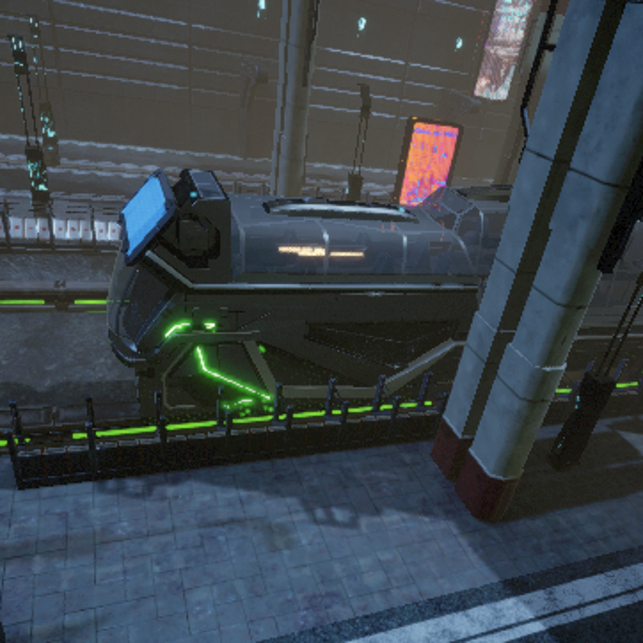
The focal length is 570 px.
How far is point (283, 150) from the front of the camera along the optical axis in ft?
74.0

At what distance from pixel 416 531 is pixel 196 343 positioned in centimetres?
584

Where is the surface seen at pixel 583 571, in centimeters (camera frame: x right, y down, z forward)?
(498, 473, 981)

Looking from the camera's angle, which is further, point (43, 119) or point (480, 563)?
point (43, 119)

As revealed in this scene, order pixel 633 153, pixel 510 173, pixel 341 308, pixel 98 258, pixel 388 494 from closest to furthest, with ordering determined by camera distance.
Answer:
pixel 633 153 → pixel 388 494 → pixel 341 308 → pixel 98 258 → pixel 510 173

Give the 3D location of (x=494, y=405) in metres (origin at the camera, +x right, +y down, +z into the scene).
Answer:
(3.19, 1.57, 10.05)

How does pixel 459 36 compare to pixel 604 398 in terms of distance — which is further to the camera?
pixel 459 36

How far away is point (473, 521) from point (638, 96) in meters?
7.65

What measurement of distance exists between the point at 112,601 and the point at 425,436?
7307 millimetres

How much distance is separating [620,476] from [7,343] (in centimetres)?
1631

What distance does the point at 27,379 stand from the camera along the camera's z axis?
593 inches

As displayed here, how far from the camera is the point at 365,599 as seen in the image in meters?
8.83

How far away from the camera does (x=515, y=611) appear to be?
8862 mm

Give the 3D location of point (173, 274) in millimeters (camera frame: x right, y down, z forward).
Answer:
(-2620, -760, 10795)

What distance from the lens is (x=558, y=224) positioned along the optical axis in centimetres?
859

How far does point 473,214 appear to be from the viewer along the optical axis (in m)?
31.4

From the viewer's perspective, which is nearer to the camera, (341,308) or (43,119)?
(341,308)

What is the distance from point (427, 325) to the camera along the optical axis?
1325cm

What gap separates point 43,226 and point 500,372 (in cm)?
1593

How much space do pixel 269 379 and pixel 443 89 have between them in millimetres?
28982

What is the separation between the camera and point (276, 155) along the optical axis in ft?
77.0

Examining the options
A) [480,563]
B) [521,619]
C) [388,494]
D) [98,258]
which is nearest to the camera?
[521,619]

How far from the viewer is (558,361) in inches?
358
